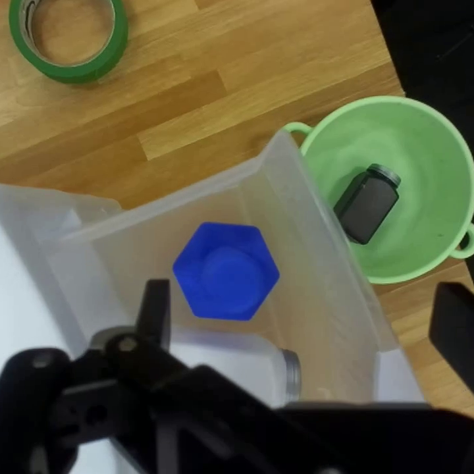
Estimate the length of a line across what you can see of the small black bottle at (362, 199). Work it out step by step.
Real size ≈ 4.2 cm
Edge pixels: (346, 188), (385, 216)
Size in the image = √((385 − 346)² + (216 − 188)²) = 48 px
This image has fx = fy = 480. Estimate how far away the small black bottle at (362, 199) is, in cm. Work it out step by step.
Distance from the camera = focal length × real size ÷ size in the image = 480 × 4.2 ÷ 48 = 42.0 cm
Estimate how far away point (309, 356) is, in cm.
23.4
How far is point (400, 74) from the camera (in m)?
1.245
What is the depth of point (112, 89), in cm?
45.0
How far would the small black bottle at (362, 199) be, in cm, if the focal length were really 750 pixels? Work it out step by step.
Distance from the camera = focal length × real size ÷ size in the image = 750 × 4.2 ÷ 48 = 65.6 cm
